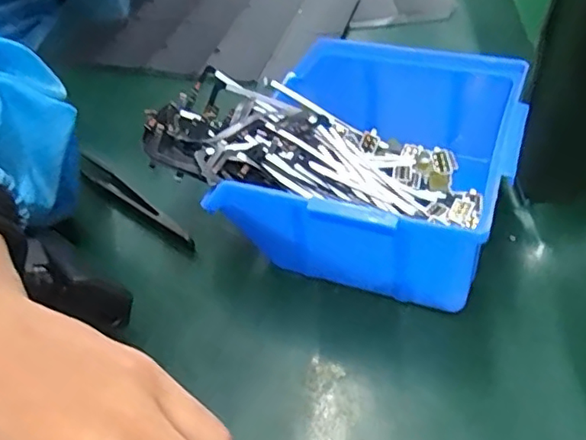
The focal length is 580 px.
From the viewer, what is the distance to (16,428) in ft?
0.54

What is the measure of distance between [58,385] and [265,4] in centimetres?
38.8

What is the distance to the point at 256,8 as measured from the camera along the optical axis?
486 millimetres

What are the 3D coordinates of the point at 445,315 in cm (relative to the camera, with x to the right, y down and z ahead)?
(7.4, 4.6, 28.1)

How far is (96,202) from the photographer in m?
0.34

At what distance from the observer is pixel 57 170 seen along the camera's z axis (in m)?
0.29

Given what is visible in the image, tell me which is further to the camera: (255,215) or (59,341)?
(255,215)

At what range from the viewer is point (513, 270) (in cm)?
29.4

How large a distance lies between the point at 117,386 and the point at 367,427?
12.9 centimetres

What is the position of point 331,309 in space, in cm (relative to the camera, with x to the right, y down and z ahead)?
(1.9, 4.5, 29.5)

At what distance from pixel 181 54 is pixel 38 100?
194mm

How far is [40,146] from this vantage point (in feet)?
0.93

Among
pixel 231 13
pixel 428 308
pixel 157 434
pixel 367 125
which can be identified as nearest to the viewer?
pixel 157 434

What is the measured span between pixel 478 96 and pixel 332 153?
3.34 inches

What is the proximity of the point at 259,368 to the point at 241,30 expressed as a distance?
0.29 metres

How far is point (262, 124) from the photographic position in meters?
0.32

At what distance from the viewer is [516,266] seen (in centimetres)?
29.5

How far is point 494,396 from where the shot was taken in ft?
0.85

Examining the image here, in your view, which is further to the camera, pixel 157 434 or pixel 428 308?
pixel 428 308

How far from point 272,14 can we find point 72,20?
0.27 m

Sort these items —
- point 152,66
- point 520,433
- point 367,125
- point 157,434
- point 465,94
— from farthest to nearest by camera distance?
point 152,66 > point 367,125 > point 465,94 > point 520,433 > point 157,434

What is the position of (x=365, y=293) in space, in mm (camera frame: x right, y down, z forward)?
(36, 37, 292)

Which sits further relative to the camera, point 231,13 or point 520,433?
point 231,13
